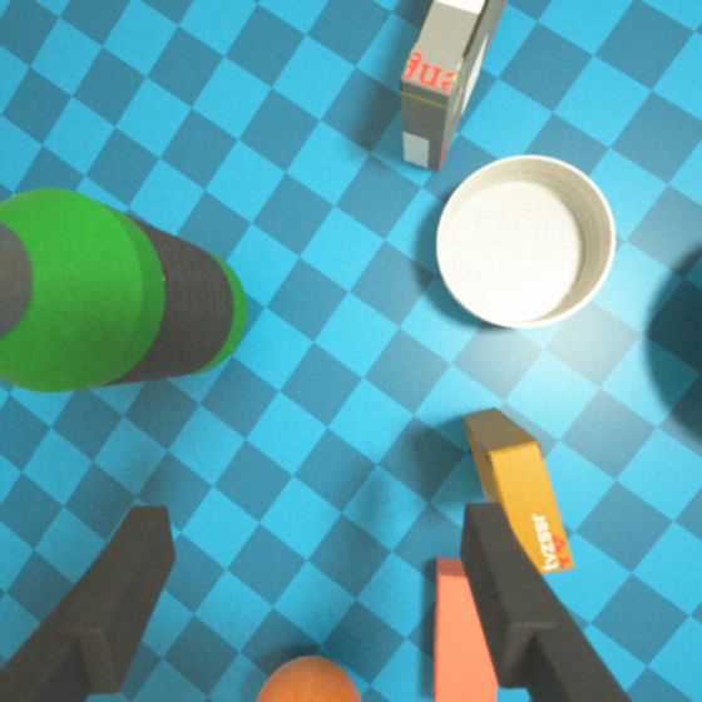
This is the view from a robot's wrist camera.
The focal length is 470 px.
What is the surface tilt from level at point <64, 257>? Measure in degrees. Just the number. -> 56
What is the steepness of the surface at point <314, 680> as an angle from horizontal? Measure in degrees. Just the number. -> 77
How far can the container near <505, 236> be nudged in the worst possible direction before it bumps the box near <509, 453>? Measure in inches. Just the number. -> 1.2
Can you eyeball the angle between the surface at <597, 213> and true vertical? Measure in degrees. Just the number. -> 3
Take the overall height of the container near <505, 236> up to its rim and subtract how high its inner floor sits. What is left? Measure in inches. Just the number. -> 0.7
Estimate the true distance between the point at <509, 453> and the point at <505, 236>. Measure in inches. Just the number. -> 3.7
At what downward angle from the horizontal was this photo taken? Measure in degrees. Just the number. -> 82
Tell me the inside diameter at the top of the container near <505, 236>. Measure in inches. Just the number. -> 2.3
